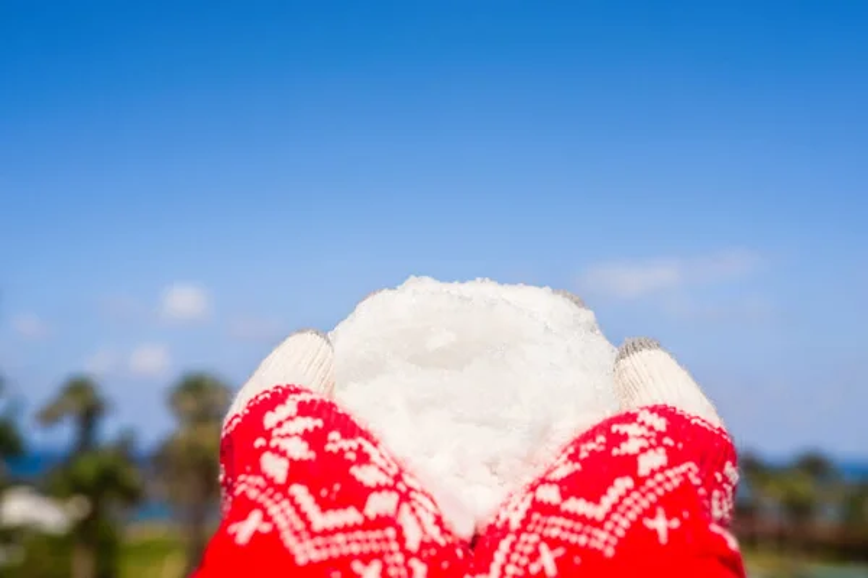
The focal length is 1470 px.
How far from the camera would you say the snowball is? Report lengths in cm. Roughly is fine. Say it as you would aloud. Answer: Fifty-two centimetres
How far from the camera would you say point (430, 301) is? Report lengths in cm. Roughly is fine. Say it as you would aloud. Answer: Fifty-four centimetres
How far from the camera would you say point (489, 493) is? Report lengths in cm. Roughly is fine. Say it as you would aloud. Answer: Fifty-one centimetres
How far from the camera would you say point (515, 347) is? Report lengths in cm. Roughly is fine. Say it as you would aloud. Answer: Fifty-three centimetres
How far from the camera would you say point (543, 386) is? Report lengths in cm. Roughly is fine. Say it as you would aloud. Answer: Fifty-two centimetres
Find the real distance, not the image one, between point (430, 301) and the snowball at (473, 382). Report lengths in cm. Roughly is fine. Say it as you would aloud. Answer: Four centimetres
